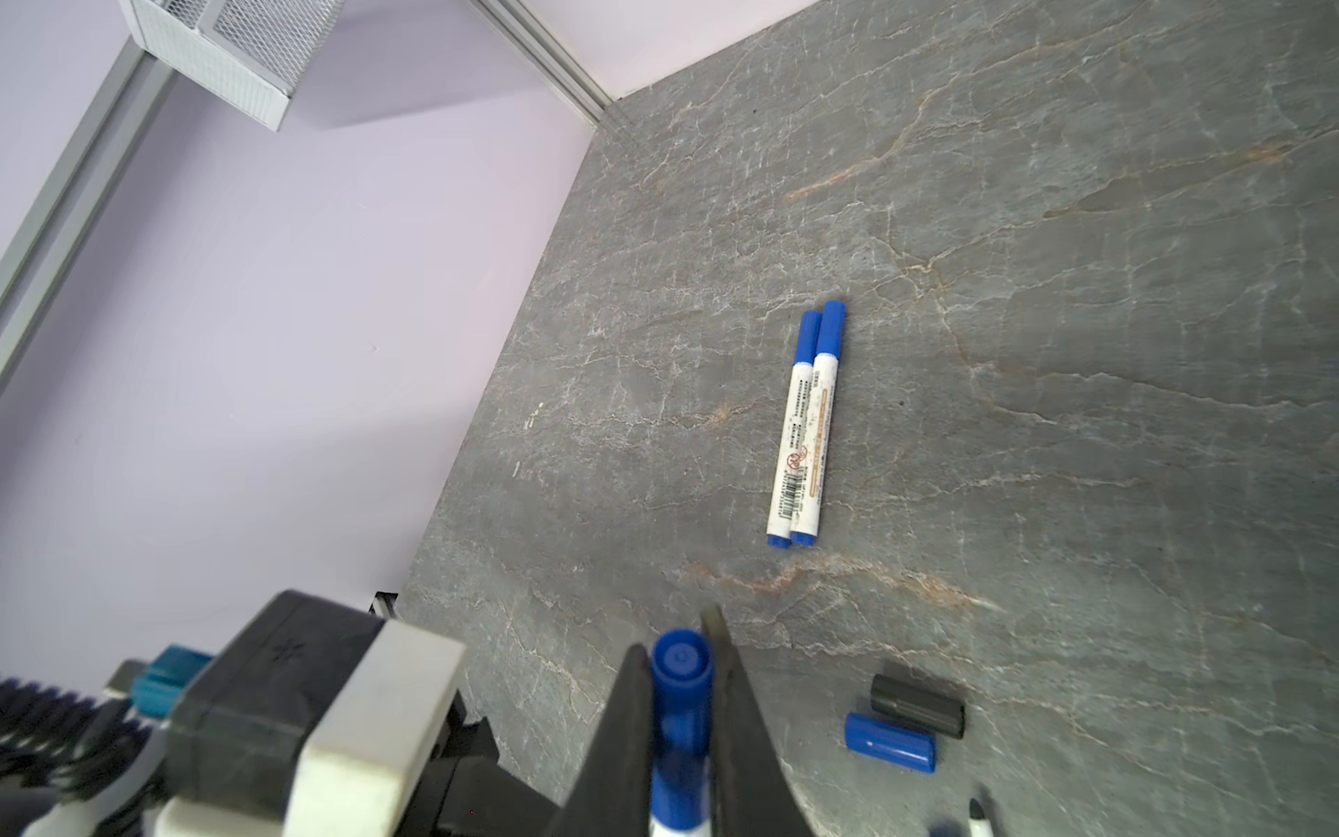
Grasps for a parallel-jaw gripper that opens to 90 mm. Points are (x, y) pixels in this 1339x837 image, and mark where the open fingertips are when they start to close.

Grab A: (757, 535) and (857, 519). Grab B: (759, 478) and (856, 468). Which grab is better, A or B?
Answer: B

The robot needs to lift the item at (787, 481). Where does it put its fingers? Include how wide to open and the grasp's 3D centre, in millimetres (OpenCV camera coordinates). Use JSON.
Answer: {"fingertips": [[777, 423], [851, 422]], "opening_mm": 47, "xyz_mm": [79, 11, 278]}

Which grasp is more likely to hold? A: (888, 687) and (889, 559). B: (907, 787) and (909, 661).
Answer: B

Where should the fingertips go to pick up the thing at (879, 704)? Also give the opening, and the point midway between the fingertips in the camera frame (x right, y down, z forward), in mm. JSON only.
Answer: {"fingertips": [[905, 799], [909, 652]], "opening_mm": 52, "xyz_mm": [98, 127, 200]}

